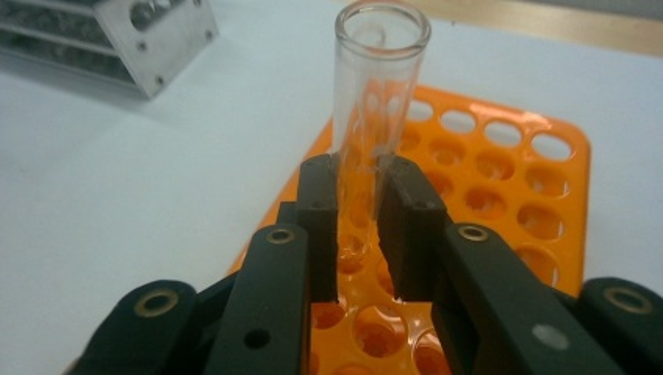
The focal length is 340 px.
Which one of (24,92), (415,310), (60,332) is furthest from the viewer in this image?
(24,92)

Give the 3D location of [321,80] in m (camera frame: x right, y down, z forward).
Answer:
(-0.008, -0.086, 0.274)

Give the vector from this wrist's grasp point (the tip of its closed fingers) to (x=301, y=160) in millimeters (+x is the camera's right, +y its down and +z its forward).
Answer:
(-29, -25, 115)

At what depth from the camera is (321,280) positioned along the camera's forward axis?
0.082 meters

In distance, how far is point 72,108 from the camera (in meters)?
0.271

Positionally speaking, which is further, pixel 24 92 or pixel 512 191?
pixel 24 92

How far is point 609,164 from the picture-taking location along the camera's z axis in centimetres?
21.0

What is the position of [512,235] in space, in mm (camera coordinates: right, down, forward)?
(72, 19, 135)

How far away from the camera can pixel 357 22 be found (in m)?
0.068

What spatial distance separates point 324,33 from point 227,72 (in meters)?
0.097

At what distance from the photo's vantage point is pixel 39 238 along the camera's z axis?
204mm

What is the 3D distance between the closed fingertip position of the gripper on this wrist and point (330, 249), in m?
0.035

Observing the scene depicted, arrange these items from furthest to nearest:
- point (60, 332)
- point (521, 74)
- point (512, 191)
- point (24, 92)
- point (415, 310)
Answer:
point (24, 92)
point (521, 74)
point (60, 332)
point (512, 191)
point (415, 310)

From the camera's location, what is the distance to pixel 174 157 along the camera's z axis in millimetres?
235

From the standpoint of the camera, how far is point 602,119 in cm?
23.1

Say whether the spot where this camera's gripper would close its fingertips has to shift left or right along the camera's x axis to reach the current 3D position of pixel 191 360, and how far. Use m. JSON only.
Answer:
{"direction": "left", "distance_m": 0.032}

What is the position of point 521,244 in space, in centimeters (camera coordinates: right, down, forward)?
(7.4, 2.2, 13.2)

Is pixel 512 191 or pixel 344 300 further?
pixel 512 191

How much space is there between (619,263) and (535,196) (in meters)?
0.082

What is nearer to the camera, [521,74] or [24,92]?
[521,74]

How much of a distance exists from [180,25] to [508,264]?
0.303 m

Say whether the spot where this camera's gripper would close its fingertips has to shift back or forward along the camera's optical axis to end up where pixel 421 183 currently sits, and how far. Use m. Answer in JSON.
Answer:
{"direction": "back", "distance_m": 0.027}

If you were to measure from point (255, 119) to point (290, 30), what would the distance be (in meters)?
0.120

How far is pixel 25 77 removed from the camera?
0.299 metres

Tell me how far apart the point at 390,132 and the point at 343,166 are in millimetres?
15

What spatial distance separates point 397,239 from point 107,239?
0.192m

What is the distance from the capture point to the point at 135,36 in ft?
0.798
